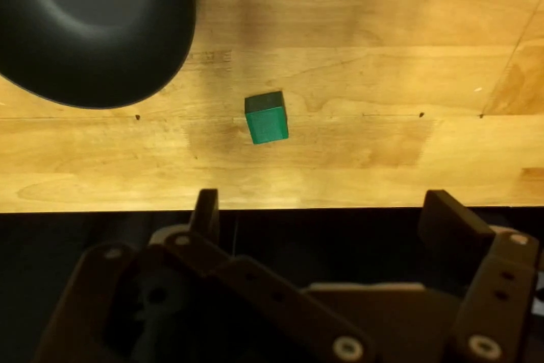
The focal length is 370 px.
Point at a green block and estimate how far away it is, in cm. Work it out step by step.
Location: (267, 120)
Edges: (246, 121), (285, 114)
Apparent span = sqrt((285 - 246)**2 + (121 - 114)**2) = 40 px
Actual span ~ 4.0 cm
Depth = focal length * actual span / apparent span = 370 * 4.0 / 40 = 37.0 cm
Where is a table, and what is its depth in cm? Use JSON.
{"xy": [344, 173], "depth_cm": 46.7}
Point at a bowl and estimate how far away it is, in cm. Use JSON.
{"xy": [79, 58], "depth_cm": 32.2}
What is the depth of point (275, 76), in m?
0.375
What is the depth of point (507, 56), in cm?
36.3
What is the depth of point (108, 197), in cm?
49.2
